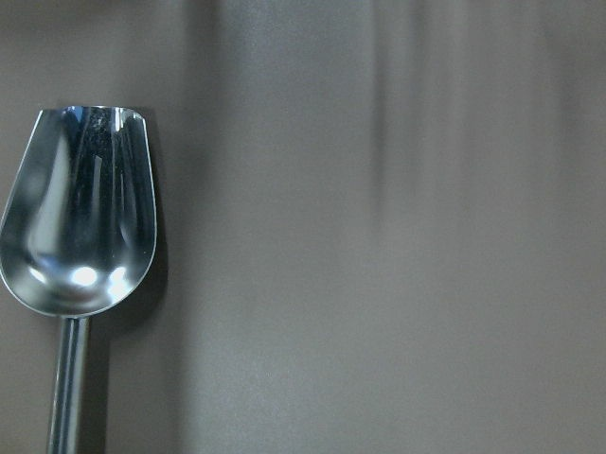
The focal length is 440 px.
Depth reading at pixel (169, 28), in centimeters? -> 31.9 centimetres
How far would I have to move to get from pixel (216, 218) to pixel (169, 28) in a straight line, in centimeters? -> 14.2 centimetres
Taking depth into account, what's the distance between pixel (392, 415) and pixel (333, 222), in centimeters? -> 15.7 centimetres
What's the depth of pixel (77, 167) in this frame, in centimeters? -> 29.1 centimetres
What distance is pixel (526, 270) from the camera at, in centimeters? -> 34.8 centimetres
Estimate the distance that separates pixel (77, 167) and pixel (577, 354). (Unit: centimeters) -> 40.3 centimetres
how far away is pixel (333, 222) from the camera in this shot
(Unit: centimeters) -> 33.3 centimetres
